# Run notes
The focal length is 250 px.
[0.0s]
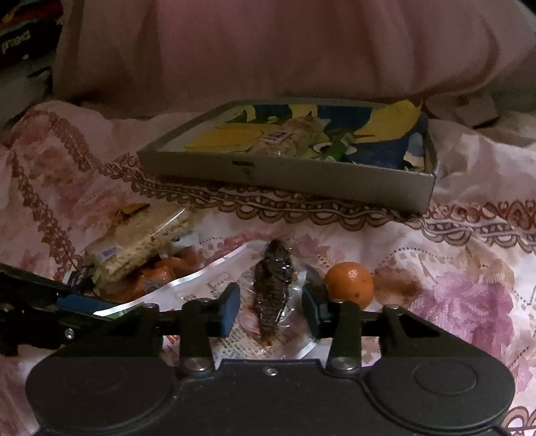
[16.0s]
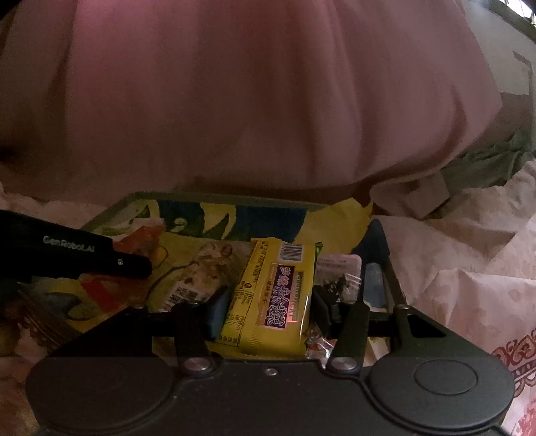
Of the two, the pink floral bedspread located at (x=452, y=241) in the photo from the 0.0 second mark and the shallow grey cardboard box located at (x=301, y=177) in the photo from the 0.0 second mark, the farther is the shallow grey cardboard box.
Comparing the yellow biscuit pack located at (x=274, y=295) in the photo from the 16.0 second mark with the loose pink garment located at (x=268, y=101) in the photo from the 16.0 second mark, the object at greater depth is the loose pink garment.
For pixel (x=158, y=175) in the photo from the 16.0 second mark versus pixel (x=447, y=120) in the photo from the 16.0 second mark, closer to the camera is pixel (x=447, y=120) in the photo from the 16.0 second mark.
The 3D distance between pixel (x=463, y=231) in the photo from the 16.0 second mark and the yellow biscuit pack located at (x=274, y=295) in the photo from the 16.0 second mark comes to 11.9 in.
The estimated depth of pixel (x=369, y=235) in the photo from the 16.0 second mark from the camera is 10.6 in.
